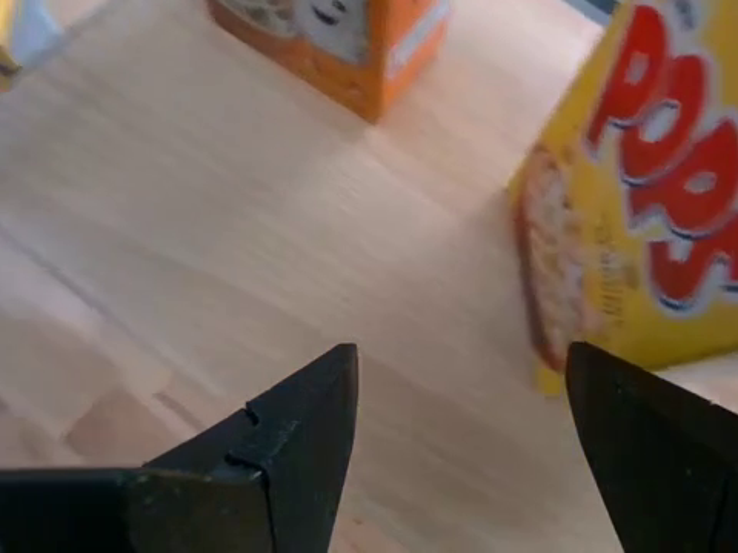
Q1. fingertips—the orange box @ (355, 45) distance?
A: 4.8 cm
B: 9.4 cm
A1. B

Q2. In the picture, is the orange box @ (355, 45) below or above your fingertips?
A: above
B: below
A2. A

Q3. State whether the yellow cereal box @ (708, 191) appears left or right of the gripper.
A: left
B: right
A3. B

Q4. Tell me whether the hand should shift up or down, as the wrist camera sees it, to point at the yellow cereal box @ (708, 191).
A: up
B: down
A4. A

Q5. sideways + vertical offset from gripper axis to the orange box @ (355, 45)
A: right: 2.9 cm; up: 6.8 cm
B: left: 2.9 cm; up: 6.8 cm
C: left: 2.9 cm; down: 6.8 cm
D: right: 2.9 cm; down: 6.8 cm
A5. B

